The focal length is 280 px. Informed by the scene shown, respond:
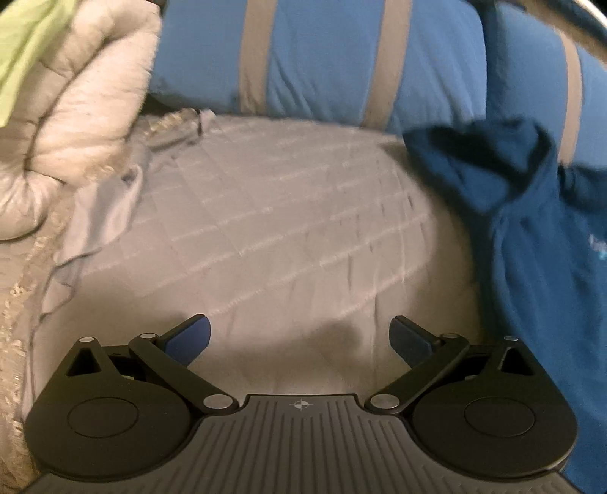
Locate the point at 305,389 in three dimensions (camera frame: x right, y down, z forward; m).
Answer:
(0.002, 0.074, 0.142)

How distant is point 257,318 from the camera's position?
6.82 inches

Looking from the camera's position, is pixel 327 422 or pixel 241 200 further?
pixel 241 200

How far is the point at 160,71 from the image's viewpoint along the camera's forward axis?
0.327 meters

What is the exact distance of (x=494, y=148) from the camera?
0.253m

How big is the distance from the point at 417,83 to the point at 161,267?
0.405 m

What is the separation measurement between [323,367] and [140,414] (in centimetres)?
11.7

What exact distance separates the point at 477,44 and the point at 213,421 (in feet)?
1.818

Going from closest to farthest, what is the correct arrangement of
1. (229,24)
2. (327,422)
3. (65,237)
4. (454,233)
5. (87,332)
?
1. (327,422)
2. (87,332)
3. (65,237)
4. (454,233)
5. (229,24)

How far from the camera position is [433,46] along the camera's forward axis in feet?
0.989

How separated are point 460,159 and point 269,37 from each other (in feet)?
1.014

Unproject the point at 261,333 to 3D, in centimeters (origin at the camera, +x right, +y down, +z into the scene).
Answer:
(-2.4, 4.9, 16.5)

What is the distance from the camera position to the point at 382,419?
5.3 centimetres

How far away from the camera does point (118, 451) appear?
3.7 centimetres

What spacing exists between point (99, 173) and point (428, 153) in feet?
1.308

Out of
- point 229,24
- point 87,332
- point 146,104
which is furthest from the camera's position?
point 146,104

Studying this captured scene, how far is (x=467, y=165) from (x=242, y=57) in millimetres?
339

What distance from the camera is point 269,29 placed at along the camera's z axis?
0.307 m

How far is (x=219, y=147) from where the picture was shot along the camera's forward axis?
1.132 ft

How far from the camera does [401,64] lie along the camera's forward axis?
322mm

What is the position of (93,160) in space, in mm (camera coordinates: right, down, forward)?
(-256, -115, 264)

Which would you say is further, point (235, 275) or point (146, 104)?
point (146, 104)

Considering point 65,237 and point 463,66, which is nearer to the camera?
point 65,237
